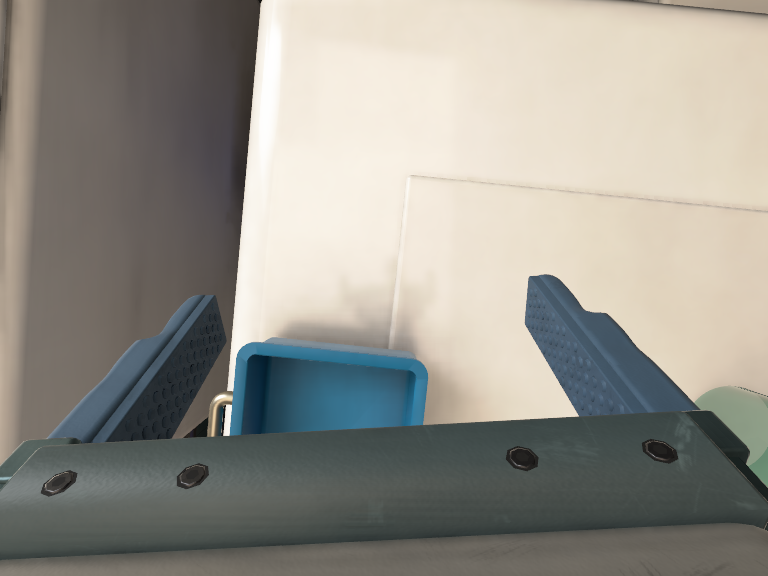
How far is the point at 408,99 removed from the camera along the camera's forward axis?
1.255ft

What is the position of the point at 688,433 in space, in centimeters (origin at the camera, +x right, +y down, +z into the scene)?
(4.8, 2.3, 7.0)

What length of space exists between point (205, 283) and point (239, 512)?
87.4 cm

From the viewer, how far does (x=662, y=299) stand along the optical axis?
383 millimetres

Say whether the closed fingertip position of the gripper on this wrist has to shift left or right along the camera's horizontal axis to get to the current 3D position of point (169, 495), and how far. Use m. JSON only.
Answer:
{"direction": "left", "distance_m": 0.028}

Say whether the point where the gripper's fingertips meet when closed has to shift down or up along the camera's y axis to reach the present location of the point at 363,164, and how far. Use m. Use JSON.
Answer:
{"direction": "up", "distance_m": 0.114}

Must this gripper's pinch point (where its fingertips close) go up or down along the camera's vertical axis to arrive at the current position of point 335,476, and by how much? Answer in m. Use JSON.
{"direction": "down", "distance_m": 0.020}

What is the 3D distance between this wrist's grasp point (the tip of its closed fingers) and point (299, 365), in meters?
0.23

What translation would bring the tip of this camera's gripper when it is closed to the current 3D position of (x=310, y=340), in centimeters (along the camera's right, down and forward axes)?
(-6.1, 3.8, 23.0)

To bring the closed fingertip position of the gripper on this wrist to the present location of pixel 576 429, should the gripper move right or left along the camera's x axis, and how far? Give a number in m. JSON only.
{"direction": "right", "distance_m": 0.035}

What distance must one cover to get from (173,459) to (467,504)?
0.05m

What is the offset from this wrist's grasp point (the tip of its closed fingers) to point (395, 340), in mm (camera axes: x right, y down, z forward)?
(14, 38, 224)

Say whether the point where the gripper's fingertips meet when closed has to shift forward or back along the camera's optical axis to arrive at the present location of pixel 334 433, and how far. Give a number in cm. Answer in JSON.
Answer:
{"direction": "back", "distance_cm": 8.9}

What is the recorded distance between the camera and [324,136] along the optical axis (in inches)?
15.16

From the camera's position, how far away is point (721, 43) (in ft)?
1.24

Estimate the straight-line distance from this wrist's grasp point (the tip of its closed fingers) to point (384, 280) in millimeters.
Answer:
227

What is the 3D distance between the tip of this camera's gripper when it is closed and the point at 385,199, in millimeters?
239

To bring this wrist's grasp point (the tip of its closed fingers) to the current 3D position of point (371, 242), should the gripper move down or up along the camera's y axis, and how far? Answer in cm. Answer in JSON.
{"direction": "up", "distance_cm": 4.7}

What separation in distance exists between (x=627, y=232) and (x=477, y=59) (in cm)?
19.5

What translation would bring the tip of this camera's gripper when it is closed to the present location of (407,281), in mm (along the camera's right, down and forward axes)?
(24, -13, 222)
